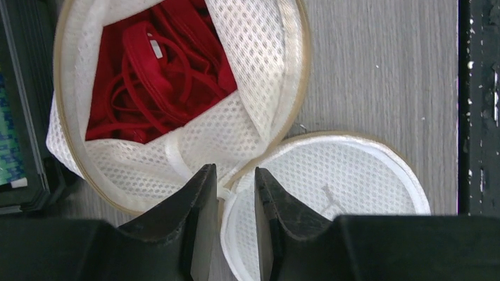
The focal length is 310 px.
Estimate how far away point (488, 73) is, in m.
0.222
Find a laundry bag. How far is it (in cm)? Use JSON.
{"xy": [134, 171], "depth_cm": 20.8}
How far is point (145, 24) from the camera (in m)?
0.201
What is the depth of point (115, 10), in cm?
16.0
